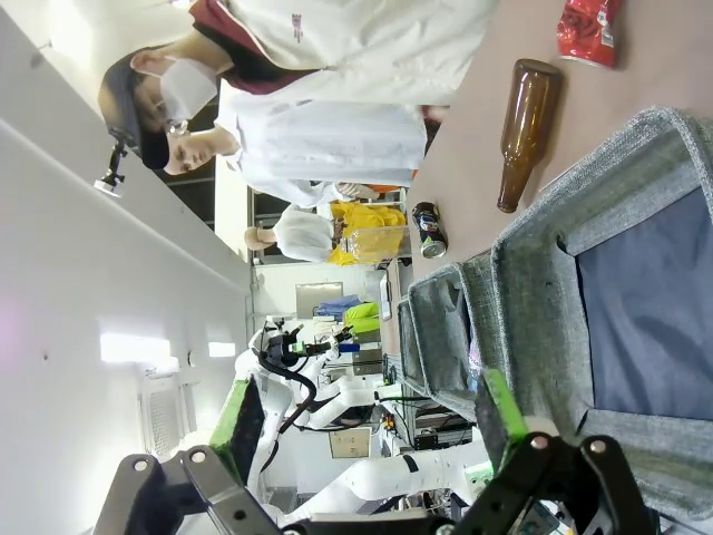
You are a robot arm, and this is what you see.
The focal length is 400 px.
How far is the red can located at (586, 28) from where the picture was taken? The red can located at (586, 28) appears at a camera distance of 0.252 m.
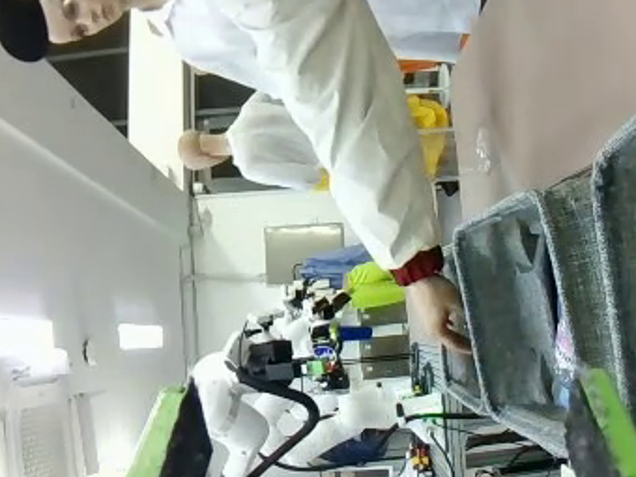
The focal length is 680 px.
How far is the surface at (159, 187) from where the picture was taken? The surface at (159, 187) appears at a camera distance of 5.182 m.
